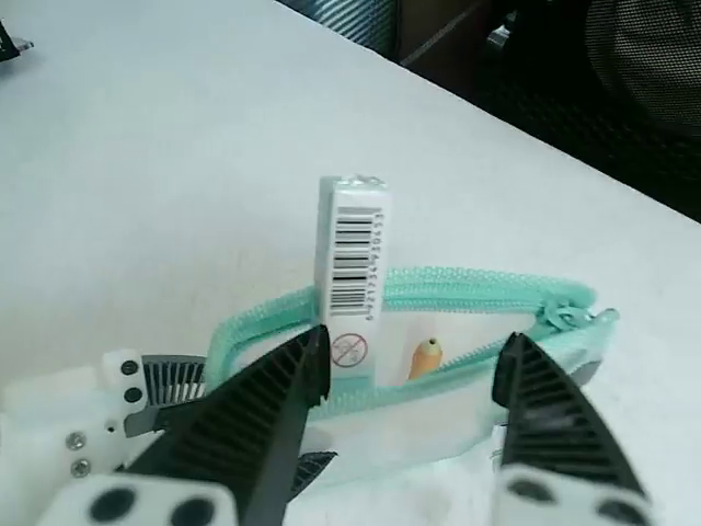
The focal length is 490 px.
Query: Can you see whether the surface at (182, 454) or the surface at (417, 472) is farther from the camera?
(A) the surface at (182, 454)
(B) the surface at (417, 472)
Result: B
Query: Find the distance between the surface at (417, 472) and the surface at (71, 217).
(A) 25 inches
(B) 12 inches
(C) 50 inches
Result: B
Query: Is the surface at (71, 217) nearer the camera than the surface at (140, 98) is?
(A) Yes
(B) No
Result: A
